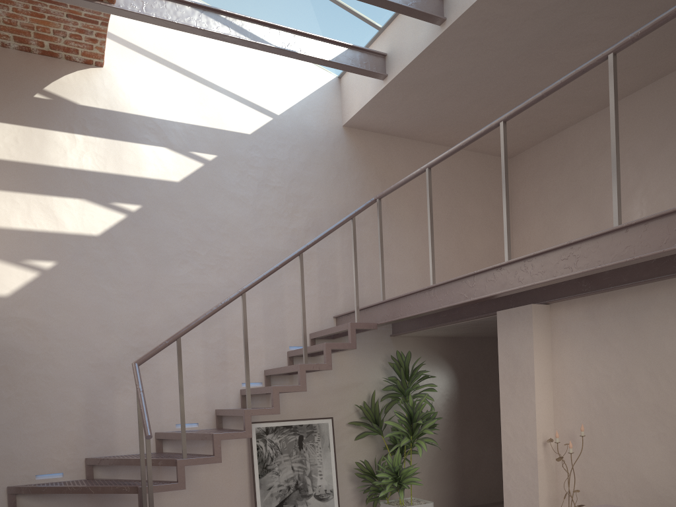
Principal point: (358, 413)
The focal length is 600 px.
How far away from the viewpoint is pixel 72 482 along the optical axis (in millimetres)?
5048

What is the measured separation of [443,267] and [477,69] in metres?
2.14

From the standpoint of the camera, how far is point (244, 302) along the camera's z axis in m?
4.94

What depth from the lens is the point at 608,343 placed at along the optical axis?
13.7 feet

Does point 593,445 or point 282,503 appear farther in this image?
point 282,503

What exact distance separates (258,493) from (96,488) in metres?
1.56

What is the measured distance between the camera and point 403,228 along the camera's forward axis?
6.74m

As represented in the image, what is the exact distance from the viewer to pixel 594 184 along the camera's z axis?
21.0 feet

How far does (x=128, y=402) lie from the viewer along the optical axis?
537 cm

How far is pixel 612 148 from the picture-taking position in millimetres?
3254

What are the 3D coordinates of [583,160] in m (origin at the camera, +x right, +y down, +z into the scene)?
(2.44, -2.74, 6.50)

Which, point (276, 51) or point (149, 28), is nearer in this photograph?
point (276, 51)

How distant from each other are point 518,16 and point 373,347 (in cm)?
322

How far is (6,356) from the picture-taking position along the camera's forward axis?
4.93 metres

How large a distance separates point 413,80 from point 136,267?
10.0 feet

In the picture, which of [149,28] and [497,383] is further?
[497,383]

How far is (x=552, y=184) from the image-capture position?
690 centimetres

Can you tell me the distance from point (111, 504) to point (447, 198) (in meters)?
4.94

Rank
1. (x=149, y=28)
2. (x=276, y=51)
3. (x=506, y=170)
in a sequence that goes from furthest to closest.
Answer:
(x=149, y=28) → (x=276, y=51) → (x=506, y=170)

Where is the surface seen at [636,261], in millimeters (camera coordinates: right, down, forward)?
(1482, -807, 3185)

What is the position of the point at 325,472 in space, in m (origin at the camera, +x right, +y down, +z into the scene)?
(-0.34, 0.60, 6.13)

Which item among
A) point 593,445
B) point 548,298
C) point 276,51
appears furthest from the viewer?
point 276,51

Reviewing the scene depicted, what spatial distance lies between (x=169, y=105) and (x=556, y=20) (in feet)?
11.2
